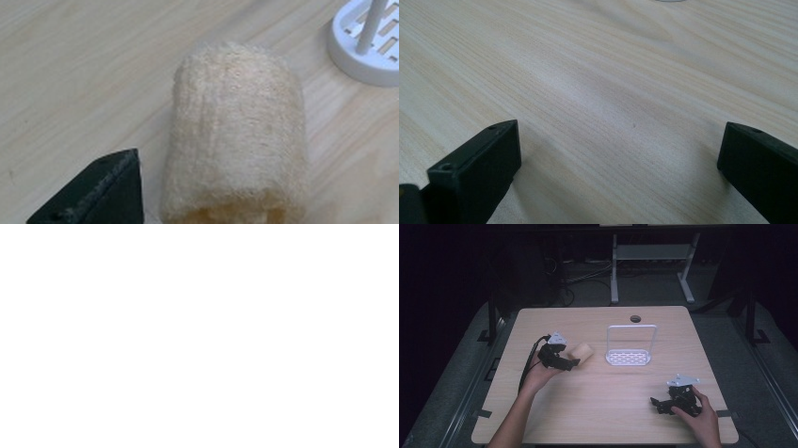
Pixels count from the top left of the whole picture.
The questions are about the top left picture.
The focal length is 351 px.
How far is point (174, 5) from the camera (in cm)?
25.8
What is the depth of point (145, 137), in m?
0.20
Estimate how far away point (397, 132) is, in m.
0.20
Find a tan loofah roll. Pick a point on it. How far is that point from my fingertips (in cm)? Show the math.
Where the fingertips would meet: at (276, 170), depth ≈ 11.4 cm
Tan loofah roll: at (238, 147), depth ≈ 12.9 cm
Ahead = object depth - fingertip depth = 12.9 - 11.4 = 1.5 cm
Right of the fingertips ≈ -1.2 cm
Down from the fingertips ≈ -0.7 cm
Straight-line distance = √(ahead² + right² + down²) = √(1.5² + (-1.2)² + (-0.7)²) = 2.0 cm
